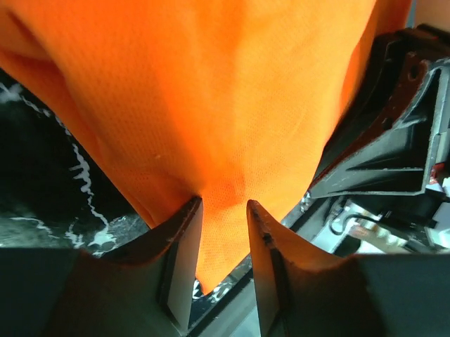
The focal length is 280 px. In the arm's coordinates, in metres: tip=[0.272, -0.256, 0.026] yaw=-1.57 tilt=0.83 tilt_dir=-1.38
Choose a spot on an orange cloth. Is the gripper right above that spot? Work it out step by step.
Orange cloth: at (214, 100)
Spot straight below the gripper: (216, 201)
Error right in the image ≈ 0.003 m
Error up in the image ≈ 0.059 m
Image right, in the arm's axes = (cos(yaw), sin(yaw)) = (cos(-1.57), sin(-1.57)) = (0.001, -1.000)
Image up, in the arm's axes = (-sin(yaw), cos(yaw)) = (1.000, 0.001)
Move = error right * image right + error up * image up = 0.003 * (0.001, -1.000) + 0.059 * (1.000, 0.001) = (0.059, -0.003) m
Goal = tip + move = (0.272, -0.256) + (0.059, -0.003) = (0.331, -0.259) m
Distance to move = sqrt(0.059^2 + (-0.003)^2) = 0.059 m
Lined up (within 0.02 m)? 0.059 >= 0.02, so no
